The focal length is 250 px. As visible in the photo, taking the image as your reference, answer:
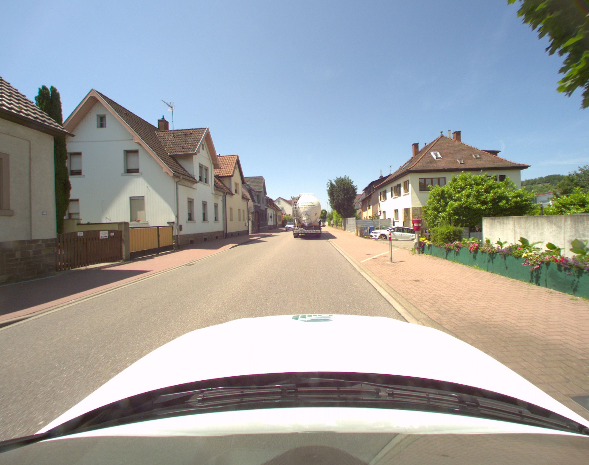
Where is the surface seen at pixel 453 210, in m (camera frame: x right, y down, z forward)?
(11.43, -1.56, 17.25)

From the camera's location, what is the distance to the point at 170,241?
15.6 meters

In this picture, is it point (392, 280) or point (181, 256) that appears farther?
point (181, 256)

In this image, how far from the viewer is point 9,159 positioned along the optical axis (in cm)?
741

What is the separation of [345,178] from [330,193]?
285cm

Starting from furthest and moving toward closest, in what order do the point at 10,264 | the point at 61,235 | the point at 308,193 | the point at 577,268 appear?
the point at 308,193
the point at 61,235
the point at 10,264
the point at 577,268

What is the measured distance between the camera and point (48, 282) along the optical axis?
756 centimetres

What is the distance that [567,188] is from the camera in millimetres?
31410

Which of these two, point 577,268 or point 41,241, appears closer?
point 577,268

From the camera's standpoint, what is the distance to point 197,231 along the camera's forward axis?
750 inches

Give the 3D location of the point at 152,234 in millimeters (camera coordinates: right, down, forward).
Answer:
(-7541, 80, 13942)

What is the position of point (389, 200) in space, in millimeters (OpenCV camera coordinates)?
(11887, -3997, 30377)

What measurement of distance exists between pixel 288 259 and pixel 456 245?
19.0 ft

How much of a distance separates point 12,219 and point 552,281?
42.9ft

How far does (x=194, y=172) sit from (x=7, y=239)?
39.8 feet

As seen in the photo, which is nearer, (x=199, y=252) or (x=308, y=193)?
(x=199, y=252)

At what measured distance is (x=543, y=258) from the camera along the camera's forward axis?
15.0 ft

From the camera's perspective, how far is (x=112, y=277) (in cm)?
819

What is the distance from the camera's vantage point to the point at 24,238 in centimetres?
783

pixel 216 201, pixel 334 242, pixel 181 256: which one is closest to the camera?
pixel 181 256

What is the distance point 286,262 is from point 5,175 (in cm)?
838

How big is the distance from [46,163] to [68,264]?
337cm

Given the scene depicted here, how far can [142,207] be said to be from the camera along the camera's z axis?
16.2m
